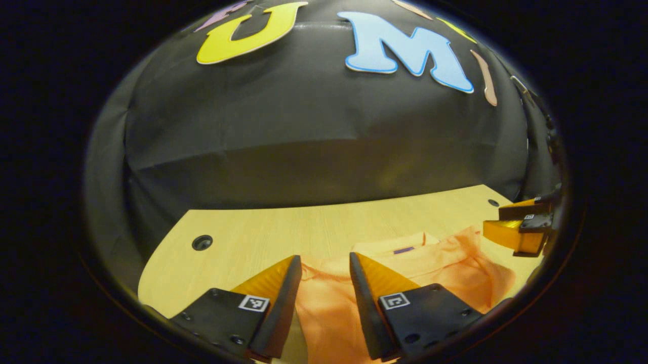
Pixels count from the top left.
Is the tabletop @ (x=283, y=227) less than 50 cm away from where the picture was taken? yes
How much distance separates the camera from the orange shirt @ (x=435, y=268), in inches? Approximately 7.4 in.
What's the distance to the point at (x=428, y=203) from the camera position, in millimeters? Somewhere near 386 mm.
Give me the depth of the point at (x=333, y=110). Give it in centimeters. Roughly 31.6 cm from the viewpoint.
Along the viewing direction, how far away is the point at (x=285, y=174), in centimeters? Looks like 37.0 cm.
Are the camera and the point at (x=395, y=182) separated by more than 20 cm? yes
